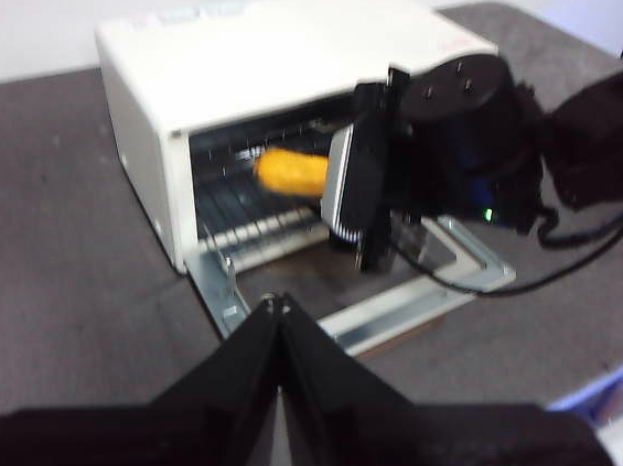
How much do the fingers need to go left or right to get in line with the oven @ <249, 43> (centimeters)?
left by 2.9 cm
Find how much the oven @ <249, 43> is above or below the end effector axis, per the wrist camera. [centimeters]
up by 5.1 cm
What's the depth of the oven @ <249, 43> in this frame (centimeters)?
around 48.3 cm
